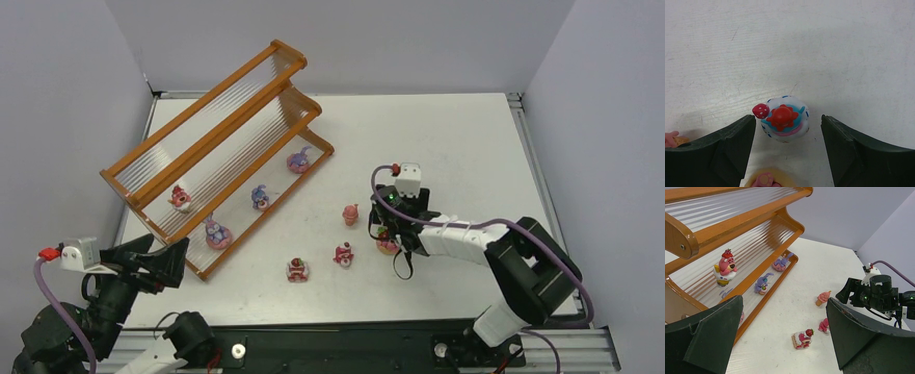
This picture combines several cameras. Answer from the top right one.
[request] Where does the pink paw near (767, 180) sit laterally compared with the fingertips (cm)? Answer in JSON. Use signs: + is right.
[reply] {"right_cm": -2}
